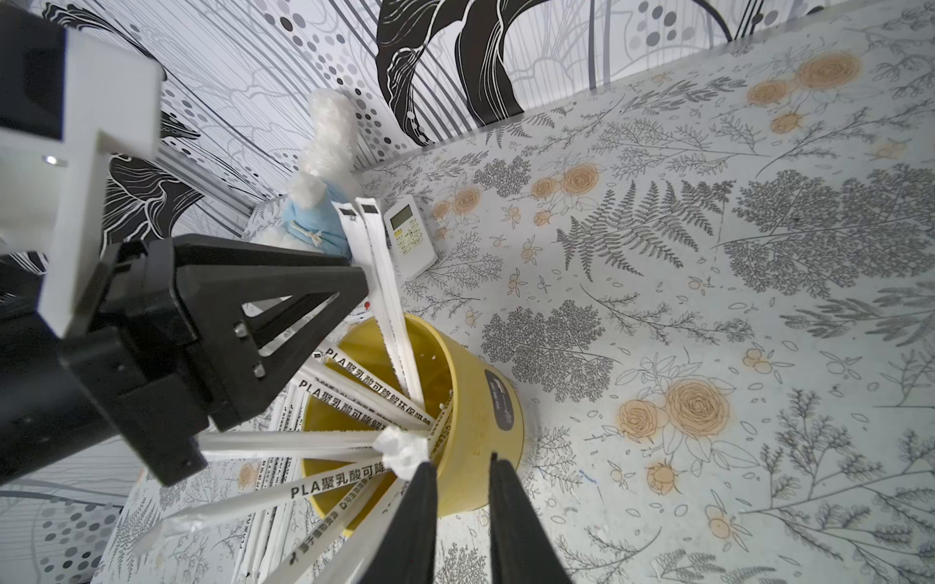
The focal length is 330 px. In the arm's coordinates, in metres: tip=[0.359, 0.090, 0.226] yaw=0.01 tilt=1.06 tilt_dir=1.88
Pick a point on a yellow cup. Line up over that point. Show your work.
Yellow cup: pixel (453, 372)
Spot straight below the gripper: (587, 489)
Offset right in the picture ≈ -0.038 m
Offset up in the picture ≈ 0.051 m
Picture right, in the arm's axes = (cos(yaw), sin(yaw)) = (cos(0.01), sin(0.01)) = (1.000, 0.010)
Picture up, in the arm's axes = (-sin(yaw), cos(yaw)) = (-0.010, 1.000)
Move = offset right × picture right + offset up × picture up = -0.038 × (1.000, 0.010) + 0.051 × (-0.010, 1.000) = (-0.039, 0.051) m
New position = tip + move = (0.359, 0.090) + (-0.039, 0.051) = (0.320, 0.141) m
Distance to move = √((-0.039)² + 0.051²) = 0.064 m
Lined up before moving (within 0.02 m)? 0.064 ≥ 0.02, so no
